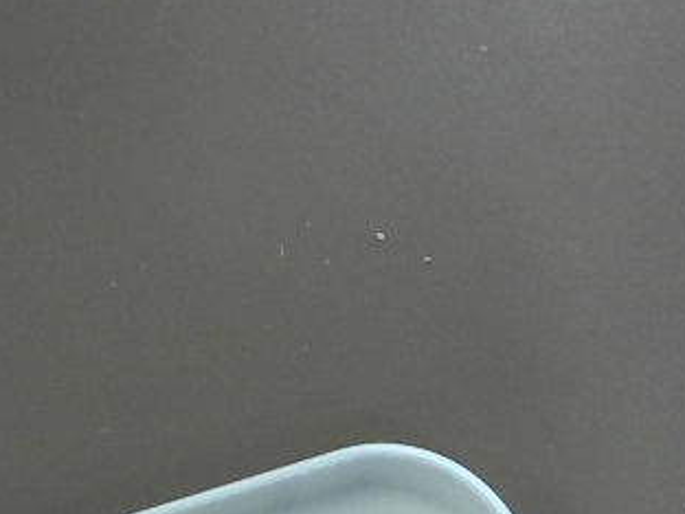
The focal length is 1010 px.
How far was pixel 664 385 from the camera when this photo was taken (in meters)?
0.24

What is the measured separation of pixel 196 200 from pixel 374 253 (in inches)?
1.87

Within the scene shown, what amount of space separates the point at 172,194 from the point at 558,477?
0.12 m

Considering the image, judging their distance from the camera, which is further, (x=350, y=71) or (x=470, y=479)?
(x=350, y=71)

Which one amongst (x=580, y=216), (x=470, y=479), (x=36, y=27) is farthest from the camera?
(x=36, y=27)

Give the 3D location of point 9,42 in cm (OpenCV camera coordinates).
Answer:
(-8.8, -5.7, 27.3)

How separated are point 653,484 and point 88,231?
152mm

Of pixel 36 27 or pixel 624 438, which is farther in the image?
pixel 36 27

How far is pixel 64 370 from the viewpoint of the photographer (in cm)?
25.5

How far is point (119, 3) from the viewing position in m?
0.27

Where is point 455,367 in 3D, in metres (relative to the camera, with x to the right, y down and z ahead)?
(0.027, 0.027, 0.245)

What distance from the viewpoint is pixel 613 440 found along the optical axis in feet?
0.78

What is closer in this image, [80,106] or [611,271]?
[611,271]

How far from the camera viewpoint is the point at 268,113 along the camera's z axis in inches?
10.31

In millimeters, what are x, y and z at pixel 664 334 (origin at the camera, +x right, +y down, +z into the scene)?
(76, 19, 242)

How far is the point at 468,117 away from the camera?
256 mm

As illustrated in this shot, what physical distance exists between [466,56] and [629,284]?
0.07m

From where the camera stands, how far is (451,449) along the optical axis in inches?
9.50

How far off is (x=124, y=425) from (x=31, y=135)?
8.0 cm

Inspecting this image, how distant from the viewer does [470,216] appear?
0.25 metres

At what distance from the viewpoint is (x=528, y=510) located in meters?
0.24

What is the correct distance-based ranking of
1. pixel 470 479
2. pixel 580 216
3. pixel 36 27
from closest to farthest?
pixel 470 479
pixel 580 216
pixel 36 27
